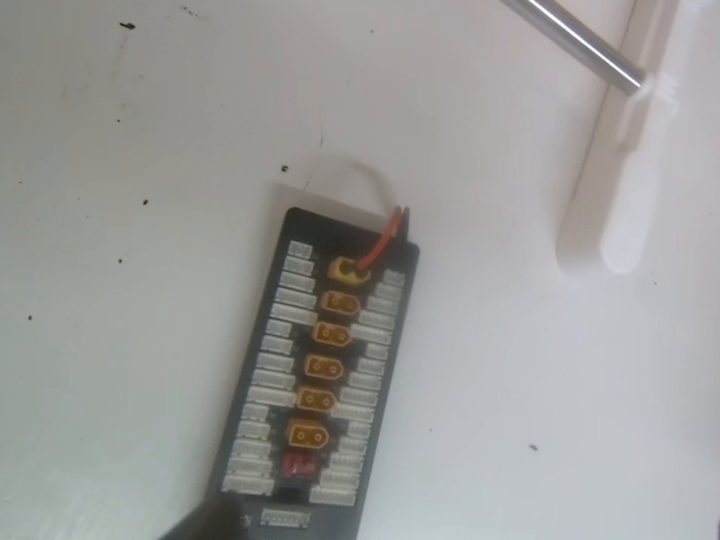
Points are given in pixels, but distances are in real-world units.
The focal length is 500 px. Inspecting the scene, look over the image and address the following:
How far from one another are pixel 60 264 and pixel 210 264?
0.180ft

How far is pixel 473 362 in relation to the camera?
0.275 meters

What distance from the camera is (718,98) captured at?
1.081 ft

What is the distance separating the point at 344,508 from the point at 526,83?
246 mm

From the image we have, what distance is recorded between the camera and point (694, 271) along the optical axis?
0.312 m

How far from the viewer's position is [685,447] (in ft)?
0.985

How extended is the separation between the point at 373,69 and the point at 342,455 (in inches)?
7.35

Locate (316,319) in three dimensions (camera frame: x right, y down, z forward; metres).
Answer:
(-0.017, 0.021, 0.244)

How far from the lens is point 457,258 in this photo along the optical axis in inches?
10.89

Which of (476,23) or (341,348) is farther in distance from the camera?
(476,23)

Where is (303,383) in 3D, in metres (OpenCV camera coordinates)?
(-0.022, 0.048, 0.241)

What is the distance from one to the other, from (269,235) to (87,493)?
12.1cm

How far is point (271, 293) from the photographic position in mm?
244

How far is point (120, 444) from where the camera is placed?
24.4cm

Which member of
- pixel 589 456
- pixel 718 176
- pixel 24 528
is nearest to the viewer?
pixel 24 528

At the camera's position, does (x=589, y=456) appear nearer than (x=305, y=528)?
No

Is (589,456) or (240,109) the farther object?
(589,456)

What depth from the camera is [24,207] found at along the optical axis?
0.801ft

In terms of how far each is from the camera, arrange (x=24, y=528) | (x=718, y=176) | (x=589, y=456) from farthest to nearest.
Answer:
(x=718, y=176) > (x=589, y=456) > (x=24, y=528)

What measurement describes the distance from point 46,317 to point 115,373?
3.3 centimetres

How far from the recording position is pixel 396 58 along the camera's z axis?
27.8 centimetres

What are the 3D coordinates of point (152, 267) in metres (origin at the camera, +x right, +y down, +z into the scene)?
(-0.086, -0.002, 0.250)

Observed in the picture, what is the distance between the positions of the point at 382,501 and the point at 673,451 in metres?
0.198
